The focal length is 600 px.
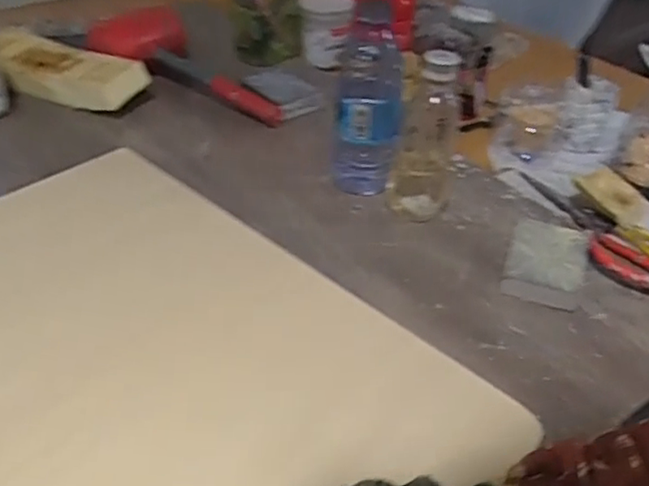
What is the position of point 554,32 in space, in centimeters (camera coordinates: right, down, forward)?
(49.2, -44.8, 130.8)

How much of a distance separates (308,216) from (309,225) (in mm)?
15

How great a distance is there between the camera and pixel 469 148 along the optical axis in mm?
803

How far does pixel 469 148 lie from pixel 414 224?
22.8cm

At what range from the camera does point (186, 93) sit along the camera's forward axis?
854 millimetres

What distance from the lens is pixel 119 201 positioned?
0.60 meters

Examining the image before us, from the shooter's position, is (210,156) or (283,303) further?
(210,156)

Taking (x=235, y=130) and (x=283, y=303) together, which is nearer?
(x=283, y=303)

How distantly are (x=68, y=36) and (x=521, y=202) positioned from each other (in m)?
0.67

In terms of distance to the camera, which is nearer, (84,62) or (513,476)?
(513,476)

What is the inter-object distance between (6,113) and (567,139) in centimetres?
69.1

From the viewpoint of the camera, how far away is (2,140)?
27.89 inches

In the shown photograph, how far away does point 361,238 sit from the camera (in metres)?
0.60

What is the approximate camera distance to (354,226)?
0.62 meters

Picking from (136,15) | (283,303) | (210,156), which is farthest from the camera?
(136,15)

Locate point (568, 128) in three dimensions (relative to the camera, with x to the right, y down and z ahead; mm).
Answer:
(302, -140, 745)

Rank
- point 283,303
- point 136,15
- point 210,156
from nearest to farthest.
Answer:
point 283,303, point 210,156, point 136,15

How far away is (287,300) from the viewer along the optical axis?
1.751 feet

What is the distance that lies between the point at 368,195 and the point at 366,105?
10.9 centimetres

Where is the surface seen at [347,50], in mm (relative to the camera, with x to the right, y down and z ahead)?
(35, -287, 924)

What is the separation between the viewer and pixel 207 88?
2.719 feet

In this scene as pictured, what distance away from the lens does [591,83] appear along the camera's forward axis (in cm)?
75.8
